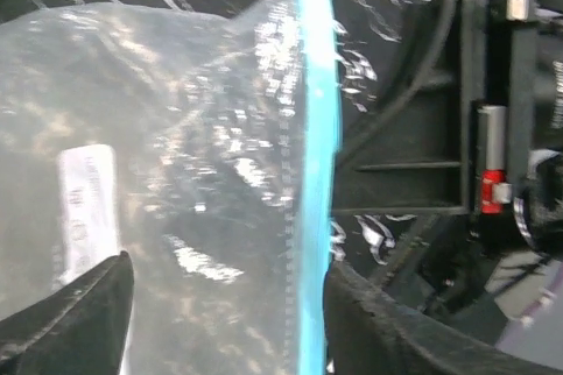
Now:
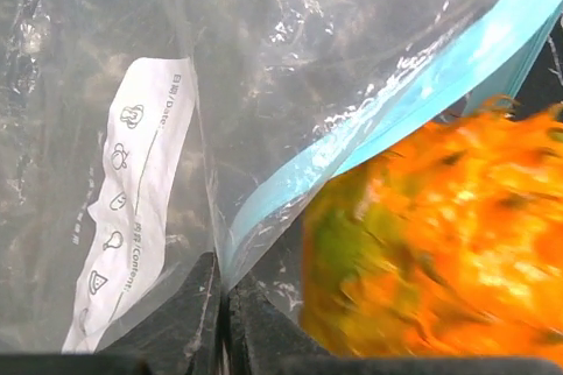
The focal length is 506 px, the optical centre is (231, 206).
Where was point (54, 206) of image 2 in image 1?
[13, 252]
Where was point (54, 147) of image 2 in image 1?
[10, 199]
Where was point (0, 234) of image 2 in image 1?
out of view
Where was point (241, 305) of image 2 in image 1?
on the gripper
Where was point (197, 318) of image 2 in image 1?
on the gripper
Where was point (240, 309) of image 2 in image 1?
on the gripper
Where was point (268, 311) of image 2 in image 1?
on the gripper
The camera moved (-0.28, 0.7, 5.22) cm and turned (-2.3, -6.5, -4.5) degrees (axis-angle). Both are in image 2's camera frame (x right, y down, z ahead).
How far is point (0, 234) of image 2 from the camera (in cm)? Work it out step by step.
Match in image 1: out of view, so can't triangulate
Estimated depth ≈ 29.9 cm
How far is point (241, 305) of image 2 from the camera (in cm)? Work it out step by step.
Match in image 1: it moves with the camera, so can't triangulate
Estimated depth ≈ 10.5 cm
